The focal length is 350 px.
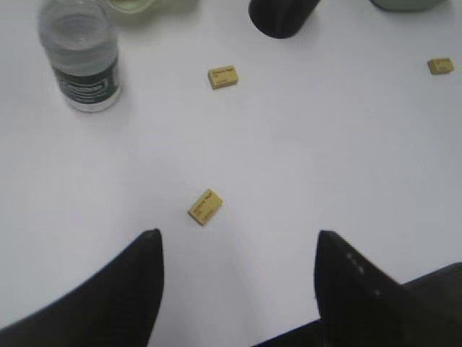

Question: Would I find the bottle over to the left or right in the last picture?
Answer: left

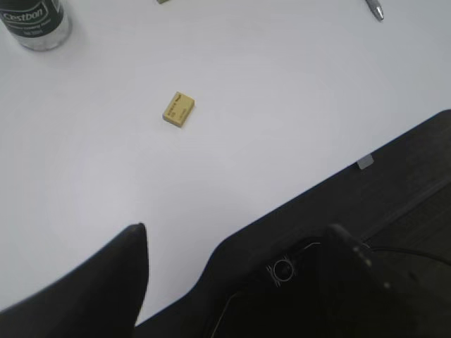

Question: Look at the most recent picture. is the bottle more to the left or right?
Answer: left

